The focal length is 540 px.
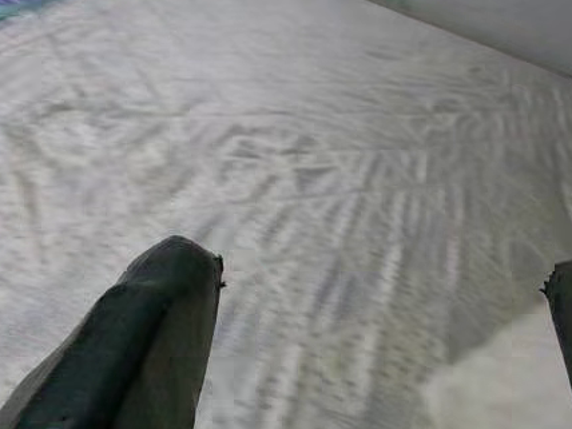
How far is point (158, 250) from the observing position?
0.088m

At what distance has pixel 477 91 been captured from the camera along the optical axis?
3.494 ft

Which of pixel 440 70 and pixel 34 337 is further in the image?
pixel 440 70

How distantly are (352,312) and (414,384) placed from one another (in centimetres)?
9.7

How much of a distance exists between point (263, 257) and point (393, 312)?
0.149m

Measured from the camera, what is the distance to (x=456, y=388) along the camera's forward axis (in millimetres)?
423

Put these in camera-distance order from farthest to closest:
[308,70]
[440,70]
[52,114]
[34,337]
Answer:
[440,70] → [308,70] → [52,114] → [34,337]

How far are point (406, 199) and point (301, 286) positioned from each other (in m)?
0.240

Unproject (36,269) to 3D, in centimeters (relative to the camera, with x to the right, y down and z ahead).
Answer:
(-22.3, 5.0, 51.0)

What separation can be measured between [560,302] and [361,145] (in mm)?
720

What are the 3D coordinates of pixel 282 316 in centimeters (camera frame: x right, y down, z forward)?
(-0.2, 9.9, 52.1)

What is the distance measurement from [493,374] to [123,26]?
800mm

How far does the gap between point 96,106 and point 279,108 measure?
0.255m

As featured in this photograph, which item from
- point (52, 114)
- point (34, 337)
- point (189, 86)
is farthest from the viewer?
point (189, 86)

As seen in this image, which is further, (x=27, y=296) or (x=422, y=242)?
(x=422, y=242)

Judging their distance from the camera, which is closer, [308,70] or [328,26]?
[308,70]

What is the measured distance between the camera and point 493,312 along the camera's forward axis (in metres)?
0.589

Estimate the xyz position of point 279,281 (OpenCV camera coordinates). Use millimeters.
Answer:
(-5, 69, 556)

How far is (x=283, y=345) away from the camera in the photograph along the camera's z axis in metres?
0.495

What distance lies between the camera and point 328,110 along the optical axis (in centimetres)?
86.3

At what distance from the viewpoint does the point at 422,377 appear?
1.635ft

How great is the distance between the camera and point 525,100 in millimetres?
1086

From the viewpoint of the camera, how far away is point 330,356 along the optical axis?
49.6 cm
